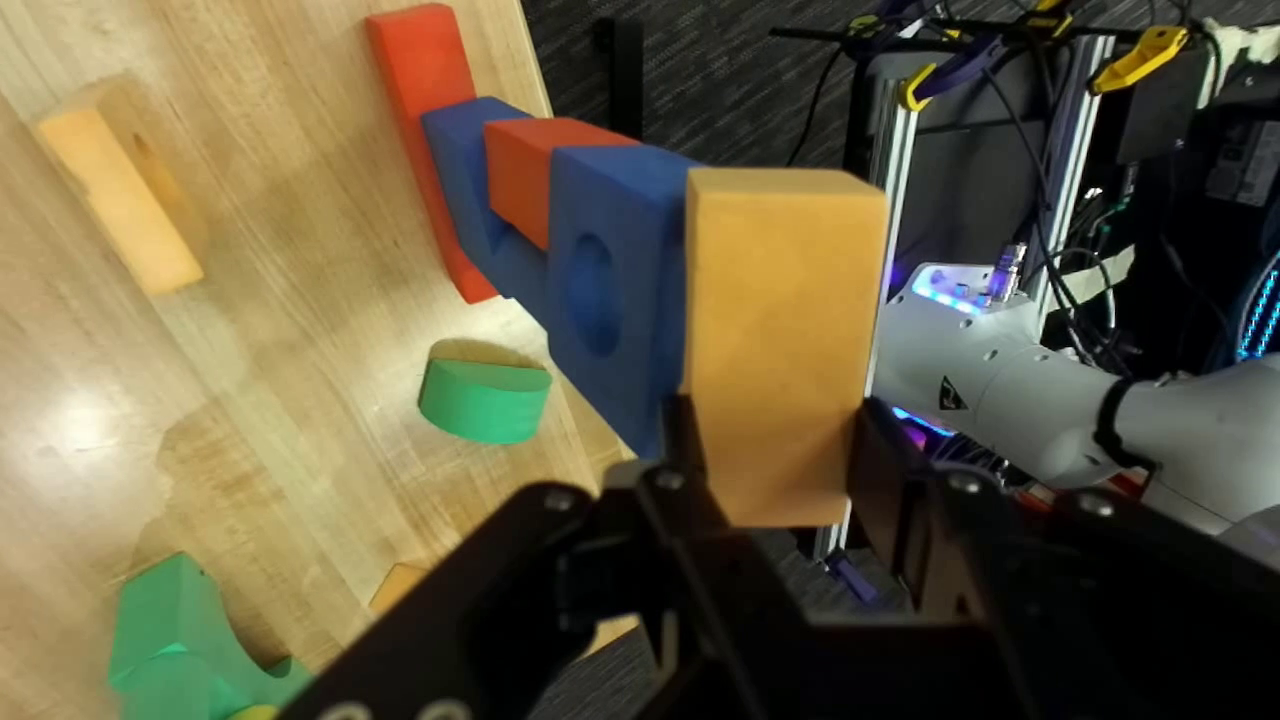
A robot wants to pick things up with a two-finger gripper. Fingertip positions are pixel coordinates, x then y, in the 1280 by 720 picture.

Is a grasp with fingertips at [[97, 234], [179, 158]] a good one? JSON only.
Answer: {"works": true}

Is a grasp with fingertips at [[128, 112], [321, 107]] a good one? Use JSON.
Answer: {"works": false, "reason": "finger_hits_object"}

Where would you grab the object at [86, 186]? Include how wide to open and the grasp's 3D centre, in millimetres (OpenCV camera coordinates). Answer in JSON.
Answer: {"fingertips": [[79, 207], [186, 168]], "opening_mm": 44, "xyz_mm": [-218, -74, 316]}

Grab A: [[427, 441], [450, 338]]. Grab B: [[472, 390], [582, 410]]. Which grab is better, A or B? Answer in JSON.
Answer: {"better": "A", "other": "finger_hits_object"}

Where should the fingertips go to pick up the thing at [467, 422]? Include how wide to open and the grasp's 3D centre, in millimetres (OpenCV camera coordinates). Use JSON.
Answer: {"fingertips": [[470, 450], [514, 336]], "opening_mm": 85, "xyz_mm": [-97, 23, 477]}

